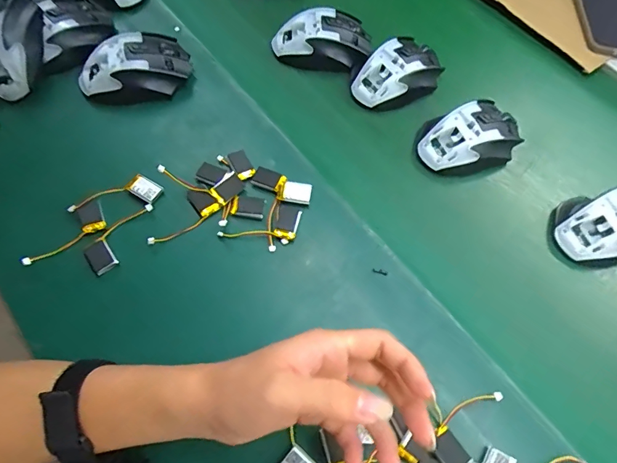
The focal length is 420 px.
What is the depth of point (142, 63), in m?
0.434
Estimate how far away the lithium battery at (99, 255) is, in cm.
38.0
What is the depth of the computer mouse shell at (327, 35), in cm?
50.4
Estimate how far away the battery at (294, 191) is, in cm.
41.5
